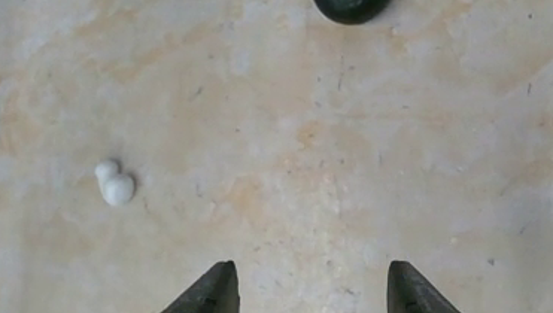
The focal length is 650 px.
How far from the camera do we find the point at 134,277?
37.2 cm

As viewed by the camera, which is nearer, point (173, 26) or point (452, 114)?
point (452, 114)

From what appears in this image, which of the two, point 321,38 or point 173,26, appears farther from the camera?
point 173,26

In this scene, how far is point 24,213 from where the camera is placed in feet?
1.406

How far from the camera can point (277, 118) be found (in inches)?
12.67

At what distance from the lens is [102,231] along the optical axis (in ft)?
1.272

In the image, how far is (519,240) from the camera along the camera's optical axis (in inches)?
9.99

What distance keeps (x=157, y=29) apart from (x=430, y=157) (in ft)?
0.578

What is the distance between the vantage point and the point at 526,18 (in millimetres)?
256

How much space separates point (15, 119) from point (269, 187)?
20.5 cm

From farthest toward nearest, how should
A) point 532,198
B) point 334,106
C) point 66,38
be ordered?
1. point 66,38
2. point 334,106
3. point 532,198

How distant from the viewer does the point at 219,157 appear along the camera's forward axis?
341mm

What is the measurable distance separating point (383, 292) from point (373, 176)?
0.173 feet

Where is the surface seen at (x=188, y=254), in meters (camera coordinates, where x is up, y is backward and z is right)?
(-0.053, -0.350, -0.046)

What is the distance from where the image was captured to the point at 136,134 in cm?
37.5

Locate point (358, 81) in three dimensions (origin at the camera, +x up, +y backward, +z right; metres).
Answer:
(0.034, -0.298, 0.038)

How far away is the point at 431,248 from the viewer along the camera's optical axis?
0.902ft

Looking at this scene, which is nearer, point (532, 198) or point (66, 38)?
point (532, 198)

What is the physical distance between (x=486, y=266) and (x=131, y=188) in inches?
7.94

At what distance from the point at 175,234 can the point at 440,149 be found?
0.157 meters

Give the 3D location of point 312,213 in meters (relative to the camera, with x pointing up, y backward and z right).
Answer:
(-0.028, -0.309, 0.018)

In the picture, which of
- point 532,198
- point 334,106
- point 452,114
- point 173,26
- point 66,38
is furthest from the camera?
point 66,38

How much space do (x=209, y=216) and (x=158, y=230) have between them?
0.037m
